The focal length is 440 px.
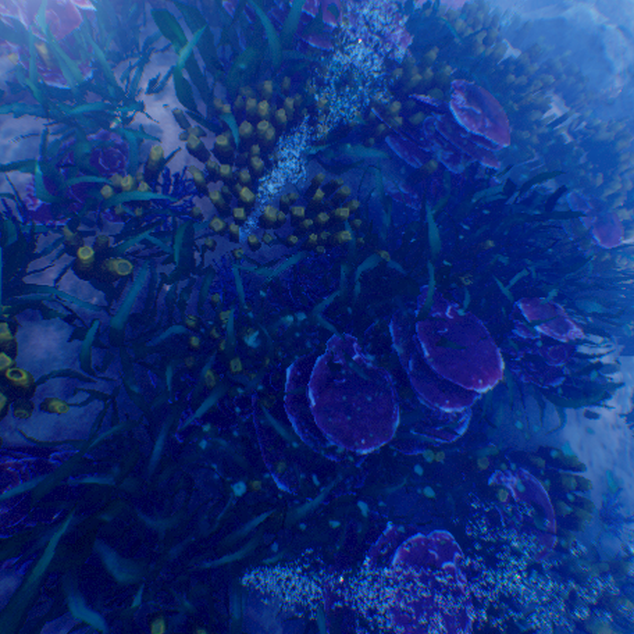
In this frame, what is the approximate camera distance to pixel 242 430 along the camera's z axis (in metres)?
4.37

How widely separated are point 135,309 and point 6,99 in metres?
2.71

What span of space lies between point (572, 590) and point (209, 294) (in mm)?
5549

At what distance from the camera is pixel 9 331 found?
3.43 metres

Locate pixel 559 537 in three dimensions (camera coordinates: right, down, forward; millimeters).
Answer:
(2806, 2525, 5521)

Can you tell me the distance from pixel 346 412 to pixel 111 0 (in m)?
5.70

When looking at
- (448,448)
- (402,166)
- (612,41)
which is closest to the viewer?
(448,448)

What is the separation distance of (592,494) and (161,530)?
246 inches

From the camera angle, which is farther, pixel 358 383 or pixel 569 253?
pixel 569 253

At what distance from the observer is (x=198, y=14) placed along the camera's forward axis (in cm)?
421

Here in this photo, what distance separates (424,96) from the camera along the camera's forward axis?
5318 mm

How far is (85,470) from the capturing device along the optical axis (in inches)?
148

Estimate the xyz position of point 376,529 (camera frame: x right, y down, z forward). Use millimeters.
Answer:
(592, 2136, 4775)

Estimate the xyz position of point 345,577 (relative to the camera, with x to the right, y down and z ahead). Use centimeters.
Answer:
(25, 236, 431)

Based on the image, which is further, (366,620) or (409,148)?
(409,148)

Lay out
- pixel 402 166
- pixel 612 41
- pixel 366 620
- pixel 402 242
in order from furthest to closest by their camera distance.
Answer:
pixel 612 41 > pixel 402 166 > pixel 402 242 > pixel 366 620

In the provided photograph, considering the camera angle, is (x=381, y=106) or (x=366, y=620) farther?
(x=381, y=106)

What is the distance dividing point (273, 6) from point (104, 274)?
3.79 meters

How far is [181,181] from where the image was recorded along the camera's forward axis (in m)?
4.68

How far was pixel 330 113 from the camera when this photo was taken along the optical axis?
5.16 m

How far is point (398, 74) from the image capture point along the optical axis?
5.37 metres

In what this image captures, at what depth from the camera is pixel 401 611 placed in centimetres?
405

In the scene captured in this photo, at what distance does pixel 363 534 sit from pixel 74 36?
618 centimetres
